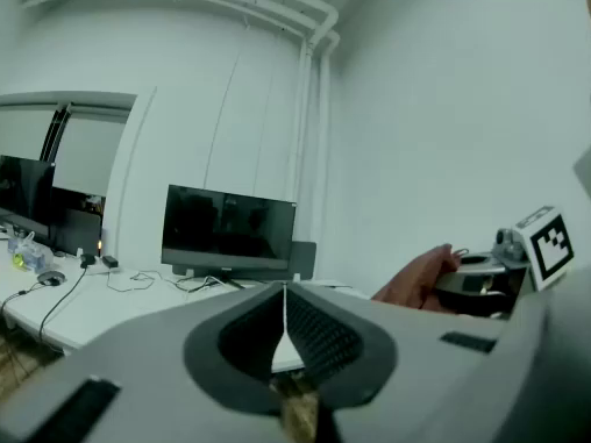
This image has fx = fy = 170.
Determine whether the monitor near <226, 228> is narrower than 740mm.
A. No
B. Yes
B
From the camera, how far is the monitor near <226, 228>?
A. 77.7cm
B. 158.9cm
A
